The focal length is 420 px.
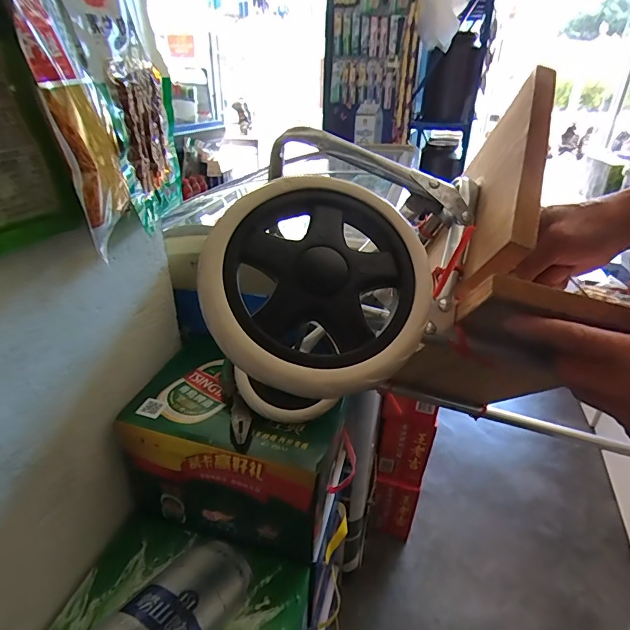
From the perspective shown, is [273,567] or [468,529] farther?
[468,529]

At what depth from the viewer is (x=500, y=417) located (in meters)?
0.539

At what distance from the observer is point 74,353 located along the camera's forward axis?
471 mm

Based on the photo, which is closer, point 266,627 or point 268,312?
point 268,312

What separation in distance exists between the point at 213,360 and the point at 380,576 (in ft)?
2.592

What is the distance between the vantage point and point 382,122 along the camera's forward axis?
2.450 meters

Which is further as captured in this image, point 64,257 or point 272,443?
point 272,443

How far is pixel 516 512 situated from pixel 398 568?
430mm

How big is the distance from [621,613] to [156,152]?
1373 millimetres

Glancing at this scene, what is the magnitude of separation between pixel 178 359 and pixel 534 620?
1.030 meters

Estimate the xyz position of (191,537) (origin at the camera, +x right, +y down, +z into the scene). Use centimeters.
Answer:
(-17.3, 31.0, 58.1)

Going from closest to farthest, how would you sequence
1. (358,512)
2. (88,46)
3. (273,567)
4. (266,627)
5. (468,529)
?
(88,46) → (266,627) → (273,567) → (358,512) → (468,529)

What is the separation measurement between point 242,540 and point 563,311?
501 millimetres

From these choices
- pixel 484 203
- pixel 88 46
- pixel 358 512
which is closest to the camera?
pixel 484 203

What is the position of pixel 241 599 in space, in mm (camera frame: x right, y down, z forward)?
(-91, 354, 518)

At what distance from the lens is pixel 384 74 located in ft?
7.762

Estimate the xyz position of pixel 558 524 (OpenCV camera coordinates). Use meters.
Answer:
(0.683, 0.588, 1.168)

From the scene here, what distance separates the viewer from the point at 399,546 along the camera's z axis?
44.29 inches

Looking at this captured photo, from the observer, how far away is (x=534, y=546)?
111.1 cm

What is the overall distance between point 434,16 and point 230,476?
238.6cm

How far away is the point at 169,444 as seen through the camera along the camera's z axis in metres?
0.509

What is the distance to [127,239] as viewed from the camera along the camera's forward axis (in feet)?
1.689

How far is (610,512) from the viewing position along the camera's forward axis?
123.0 centimetres
